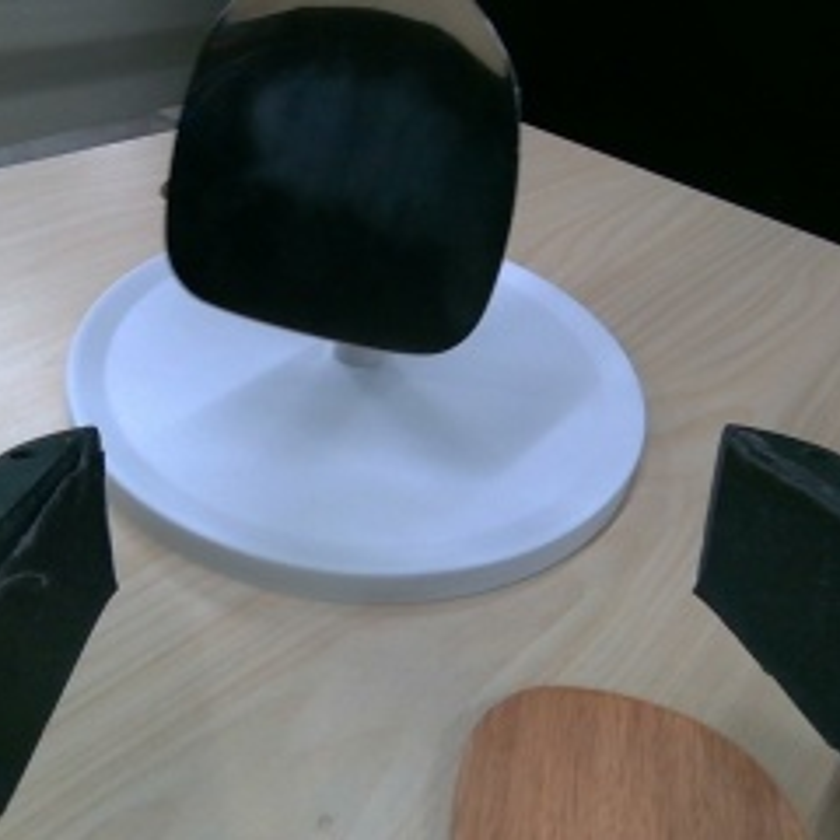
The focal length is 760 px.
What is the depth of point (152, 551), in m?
0.22
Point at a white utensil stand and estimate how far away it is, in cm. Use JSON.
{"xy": [463, 474], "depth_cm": 23.8}
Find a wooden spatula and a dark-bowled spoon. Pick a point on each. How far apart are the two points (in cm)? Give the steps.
Wooden spatula: pixel (617, 771), depth ≈ 17.0 cm
Dark-bowled spoon: pixel (341, 173), depth ≈ 18.5 cm
Offset in the image plane ≈ 15.3 cm
Depth offset = 18.5 - 17.0 = 1.5 cm
Distance = sqrt(offset in the image plane^2 + depth offset^2) = sqrt(15.3^2 + 1.5^2) = 15.4 cm
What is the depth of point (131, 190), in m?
0.40
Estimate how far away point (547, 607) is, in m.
0.21
